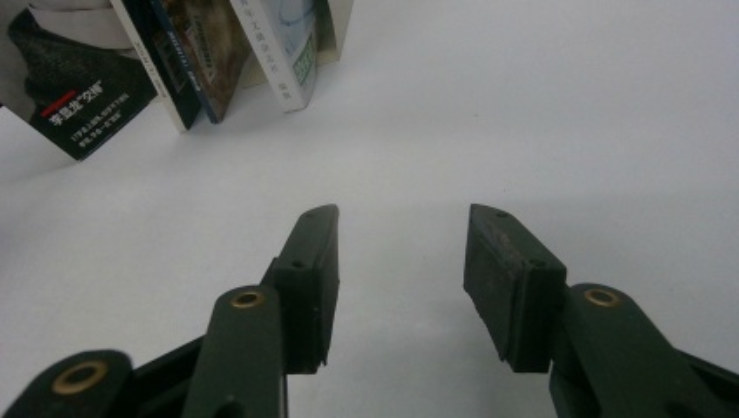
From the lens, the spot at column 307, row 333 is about 3.0 inches away.
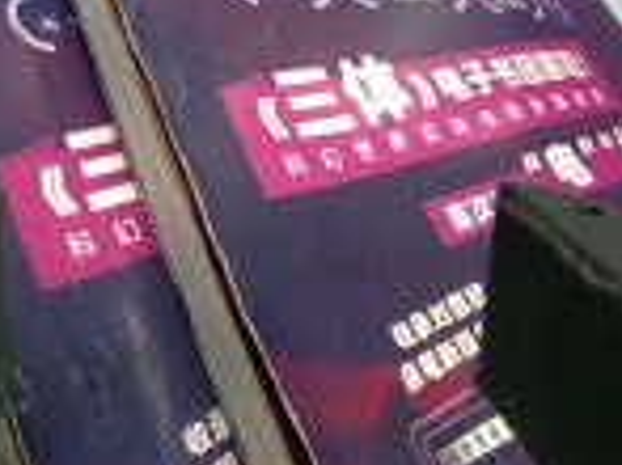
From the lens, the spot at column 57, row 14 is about 6.8 inches away.
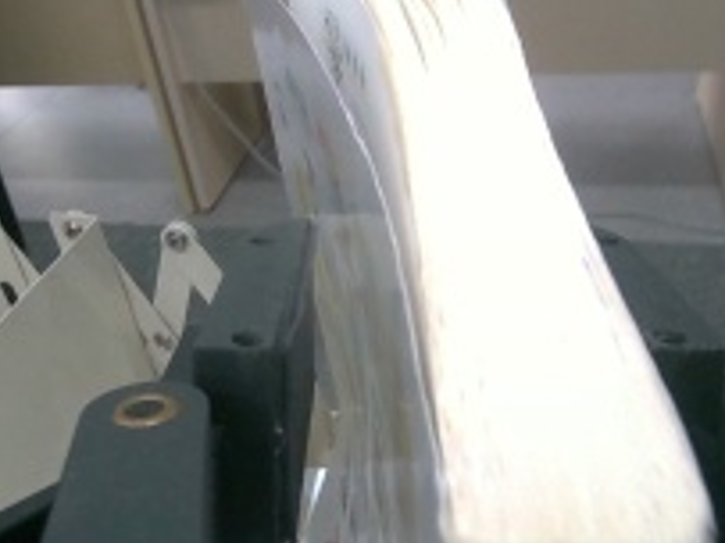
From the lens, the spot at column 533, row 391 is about 2.6 inches away.
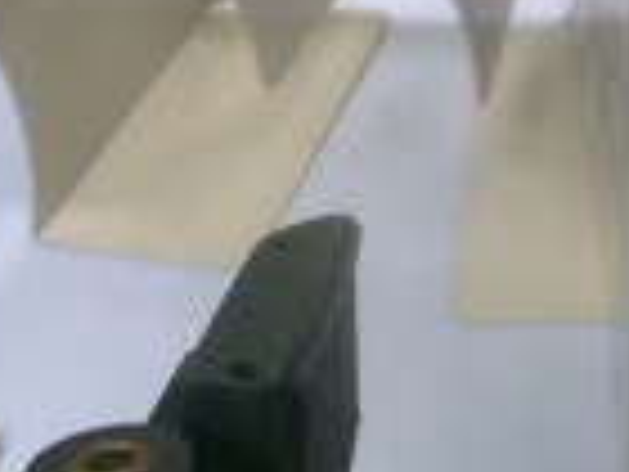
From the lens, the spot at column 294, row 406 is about 2.8 inches away.
